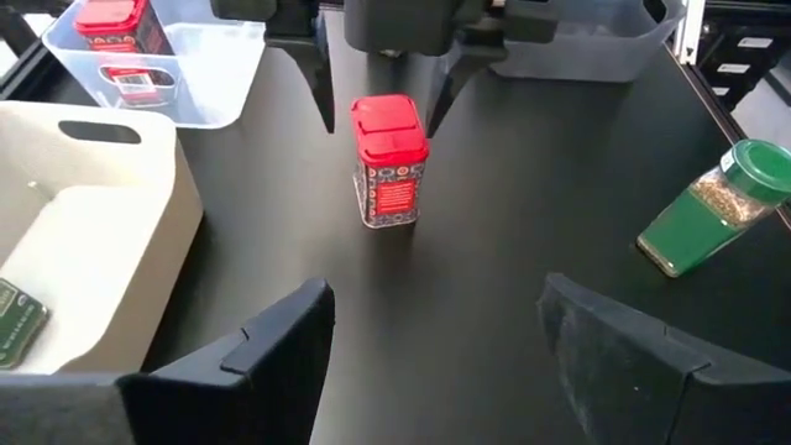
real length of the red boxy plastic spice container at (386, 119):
100 mm.
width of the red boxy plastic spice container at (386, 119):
45 mm.
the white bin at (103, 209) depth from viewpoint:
321 mm.
